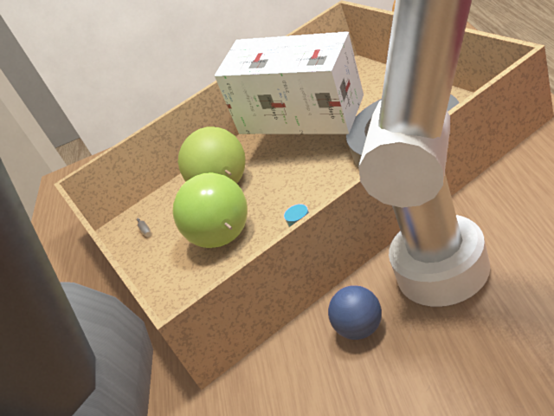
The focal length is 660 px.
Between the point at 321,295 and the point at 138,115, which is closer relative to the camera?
the point at 321,295

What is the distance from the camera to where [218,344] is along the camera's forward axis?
20.00 inches

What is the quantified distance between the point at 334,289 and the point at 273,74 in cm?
22.2

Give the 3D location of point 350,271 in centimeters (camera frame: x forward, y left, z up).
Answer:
(55.2, -6.1, -5.3)

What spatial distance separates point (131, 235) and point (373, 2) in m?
0.637

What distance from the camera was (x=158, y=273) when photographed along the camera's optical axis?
2.114 ft

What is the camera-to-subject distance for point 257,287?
0.507m

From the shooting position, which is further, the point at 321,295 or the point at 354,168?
the point at 354,168

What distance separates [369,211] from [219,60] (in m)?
0.668

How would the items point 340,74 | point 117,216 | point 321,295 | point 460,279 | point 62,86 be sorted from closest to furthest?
point 460,279 < point 321,295 < point 340,74 < point 117,216 < point 62,86

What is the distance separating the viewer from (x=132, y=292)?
51.6 cm

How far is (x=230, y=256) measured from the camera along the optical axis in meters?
0.625

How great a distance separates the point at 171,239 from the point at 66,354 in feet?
1.400

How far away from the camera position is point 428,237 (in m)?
0.468

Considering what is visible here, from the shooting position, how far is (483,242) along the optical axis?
48.5 cm

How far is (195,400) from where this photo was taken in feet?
1.677

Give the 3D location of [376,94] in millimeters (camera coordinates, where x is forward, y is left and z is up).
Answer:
(750, -113, 128)

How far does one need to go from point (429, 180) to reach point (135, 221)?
1.314 ft

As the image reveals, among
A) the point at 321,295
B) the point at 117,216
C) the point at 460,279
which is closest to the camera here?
the point at 460,279

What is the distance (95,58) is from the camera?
3.589 ft

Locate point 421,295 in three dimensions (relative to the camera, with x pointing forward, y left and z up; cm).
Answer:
(49.0, -10.6, -6.5)

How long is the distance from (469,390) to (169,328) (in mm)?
211

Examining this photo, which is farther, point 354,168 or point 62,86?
point 62,86
